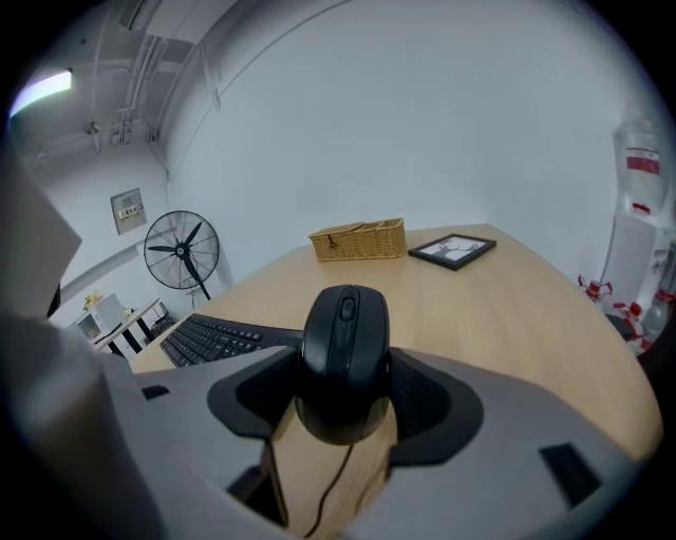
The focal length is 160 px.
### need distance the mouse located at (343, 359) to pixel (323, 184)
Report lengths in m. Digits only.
0.795

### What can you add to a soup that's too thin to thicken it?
A cornstarch slurry.

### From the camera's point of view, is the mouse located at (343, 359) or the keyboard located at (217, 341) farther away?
keyboard

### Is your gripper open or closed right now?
It's partly open, with its jaws closed around an object.

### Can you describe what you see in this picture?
My gripper is holding a black computer mouse over a light wooden table with a black keyboard, a wicker basket and a black picture frame, with a large fan in the background.

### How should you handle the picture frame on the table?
Gently, by its edges.

